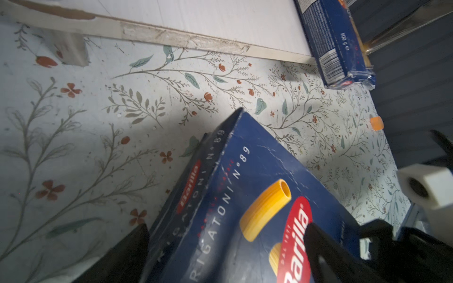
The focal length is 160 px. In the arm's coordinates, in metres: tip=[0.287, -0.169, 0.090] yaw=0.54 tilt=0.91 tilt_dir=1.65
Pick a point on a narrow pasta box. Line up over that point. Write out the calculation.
Narrow pasta box: at (331, 41)
Spot straight below the gripper: (222, 232)
Gap right in the picture ≈ 0.151 m
Gap up in the picture ≈ 0.205 m
Picture right, in the arm's axes = (cos(yaw), sin(yaw)) = (cos(0.54), sin(0.54)) = (0.858, 0.514)
Picture up, in the arm's axes = (-sin(yaw), cos(yaw)) = (-0.514, 0.858)
Move = gap right × picture right + gap up × picture up = 0.151 × (0.858, 0.514) + 0.205 × (-0.514, 0.858) = (0.024, 0.254) m
New position = tip + move = (0.287, -0.169) + (0.024, 0.254) = (0.311, 0.085) m
Length of the move = √(0.024² + 0.254²) = 0.255 m
Lined up before the move (within 0.02 m)? 0.255 ≥ 0.02, so no
